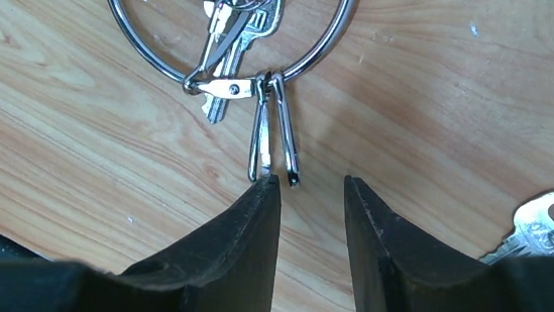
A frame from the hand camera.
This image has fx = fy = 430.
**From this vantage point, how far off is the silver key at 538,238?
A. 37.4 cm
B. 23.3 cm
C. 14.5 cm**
C. 14.5 cm

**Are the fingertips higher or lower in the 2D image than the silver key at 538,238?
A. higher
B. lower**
A. higher

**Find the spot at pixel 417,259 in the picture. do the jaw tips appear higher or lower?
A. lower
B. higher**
B. higher

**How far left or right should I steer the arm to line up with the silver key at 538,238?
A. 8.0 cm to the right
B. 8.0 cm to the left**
A. 8.0 cm to the right

